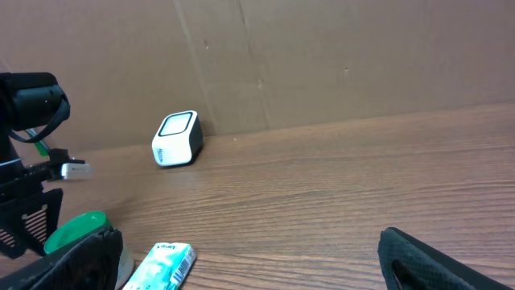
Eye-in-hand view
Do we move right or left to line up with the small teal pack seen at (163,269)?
left
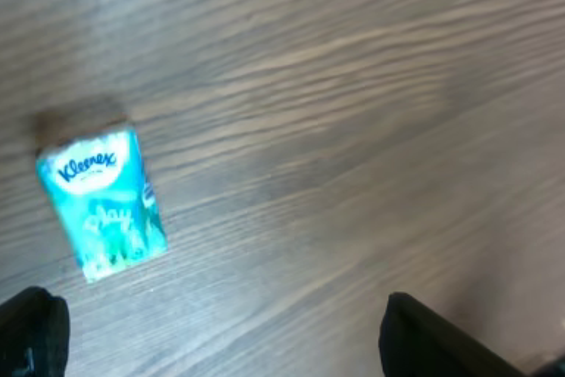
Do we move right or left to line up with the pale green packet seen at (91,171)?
left
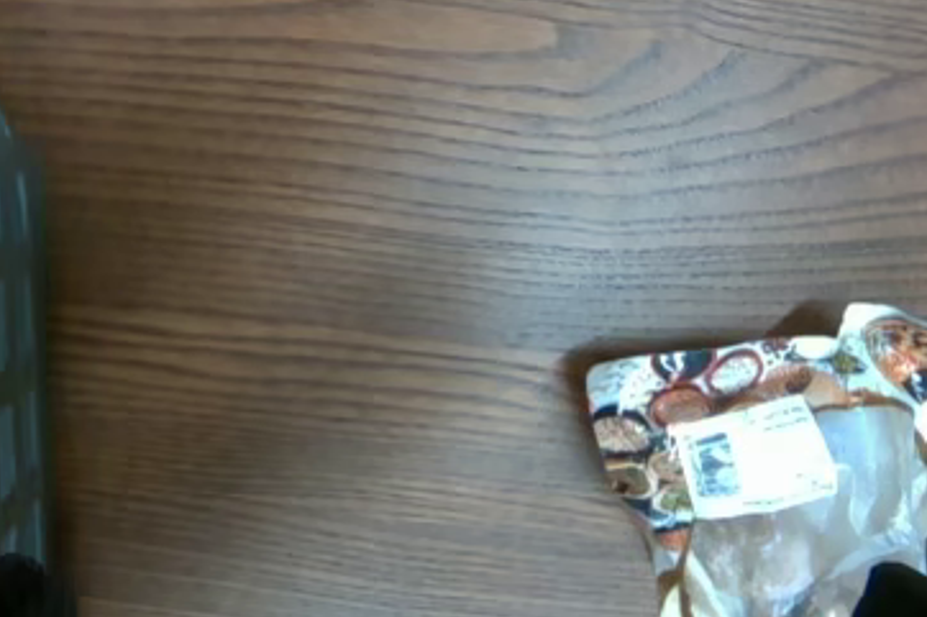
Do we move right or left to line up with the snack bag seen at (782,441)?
right
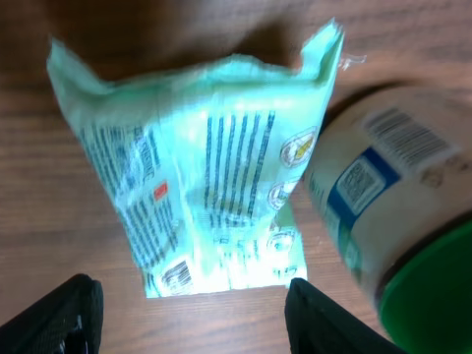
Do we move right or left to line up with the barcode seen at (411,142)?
right
